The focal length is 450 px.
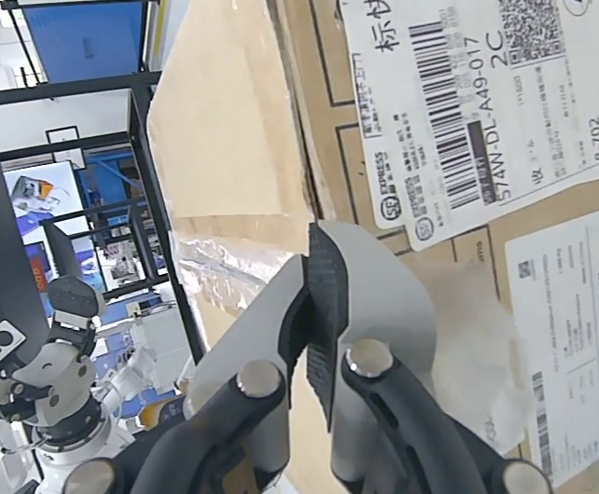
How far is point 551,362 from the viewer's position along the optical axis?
16.7cm

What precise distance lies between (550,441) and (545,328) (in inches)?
1.81

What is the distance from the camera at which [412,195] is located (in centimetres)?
14.0

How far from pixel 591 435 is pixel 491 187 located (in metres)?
0.118

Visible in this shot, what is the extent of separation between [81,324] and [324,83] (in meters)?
0.402

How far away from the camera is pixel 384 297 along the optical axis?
0.282 ft

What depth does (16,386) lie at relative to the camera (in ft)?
1.289

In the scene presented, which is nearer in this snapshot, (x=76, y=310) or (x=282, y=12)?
(x=282, y=12)

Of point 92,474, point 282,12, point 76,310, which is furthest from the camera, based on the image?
point 76,310

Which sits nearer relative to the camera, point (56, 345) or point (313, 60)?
point (313, 60)

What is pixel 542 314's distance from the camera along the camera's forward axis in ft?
0.536

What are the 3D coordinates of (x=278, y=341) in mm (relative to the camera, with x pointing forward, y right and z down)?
(94, -5, 20)

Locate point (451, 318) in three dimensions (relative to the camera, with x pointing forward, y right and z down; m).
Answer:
(0.143, 0.048, 0.025)

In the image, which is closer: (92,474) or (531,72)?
(92,474)

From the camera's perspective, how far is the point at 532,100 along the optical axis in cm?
15.4

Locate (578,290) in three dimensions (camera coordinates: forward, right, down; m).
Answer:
(0.169, 0.109, 0.019)

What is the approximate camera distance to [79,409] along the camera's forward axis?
1.448ft

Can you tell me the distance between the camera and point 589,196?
0.167 m

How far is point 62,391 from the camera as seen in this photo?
1.386ft

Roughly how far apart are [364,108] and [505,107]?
56 mm

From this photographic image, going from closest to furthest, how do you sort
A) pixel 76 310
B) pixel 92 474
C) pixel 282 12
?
pixel 92 474
pixel 282 12
pixel 76 310

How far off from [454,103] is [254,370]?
10.8cm

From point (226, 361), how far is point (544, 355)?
0.432ft
